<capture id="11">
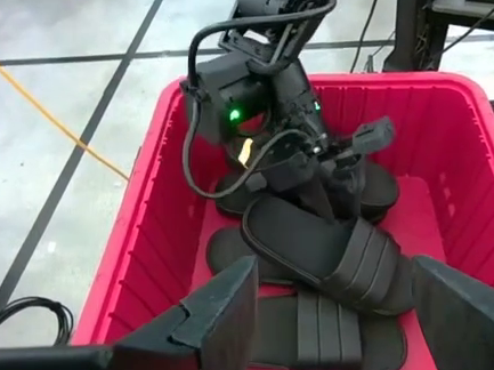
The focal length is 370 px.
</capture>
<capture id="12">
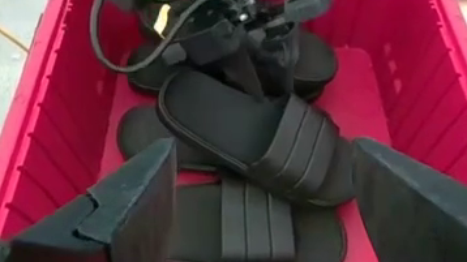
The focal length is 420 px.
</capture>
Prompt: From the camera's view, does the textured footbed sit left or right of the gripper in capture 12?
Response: right

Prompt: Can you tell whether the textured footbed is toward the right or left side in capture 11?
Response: right

